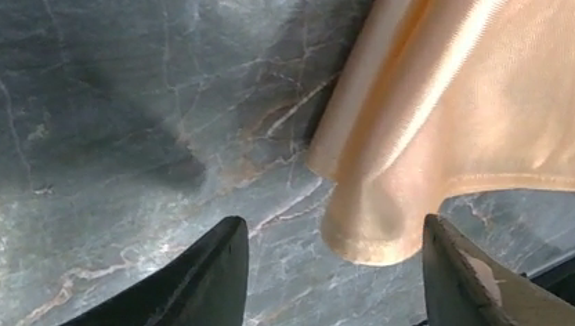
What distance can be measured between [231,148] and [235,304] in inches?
1.53

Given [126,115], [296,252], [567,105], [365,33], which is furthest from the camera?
[567,105]

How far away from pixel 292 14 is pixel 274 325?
0.130 metres

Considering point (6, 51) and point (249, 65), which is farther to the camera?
point (249, 65)

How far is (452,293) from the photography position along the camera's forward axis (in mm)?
102

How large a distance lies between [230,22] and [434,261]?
0.211 feet

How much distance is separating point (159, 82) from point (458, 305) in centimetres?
7.2

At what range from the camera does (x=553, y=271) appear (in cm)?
44.4

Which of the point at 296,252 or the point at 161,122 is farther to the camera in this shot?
the point at 296,252

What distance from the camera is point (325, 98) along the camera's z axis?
0.514ft

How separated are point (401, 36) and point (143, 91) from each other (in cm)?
6.1

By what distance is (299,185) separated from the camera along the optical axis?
0.175 m

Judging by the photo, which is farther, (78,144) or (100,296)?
(100,296)

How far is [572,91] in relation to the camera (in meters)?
0.237

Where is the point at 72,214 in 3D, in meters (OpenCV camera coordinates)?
(-0.046, 0.011, 0.132)

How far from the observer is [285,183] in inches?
6.68

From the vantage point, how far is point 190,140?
0.138 meters

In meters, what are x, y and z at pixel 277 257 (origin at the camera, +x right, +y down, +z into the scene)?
(-0.003, 0.030, 0.193)

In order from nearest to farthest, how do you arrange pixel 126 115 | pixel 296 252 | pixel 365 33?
pixel 126 115 < pixel 365 33 < pixel 296 252

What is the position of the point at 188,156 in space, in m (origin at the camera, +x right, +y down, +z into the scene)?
(-0.023, -0.001, 0.141)

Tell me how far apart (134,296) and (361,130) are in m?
0.076

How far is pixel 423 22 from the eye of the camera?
137mm

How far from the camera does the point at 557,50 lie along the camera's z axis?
20.9 cm
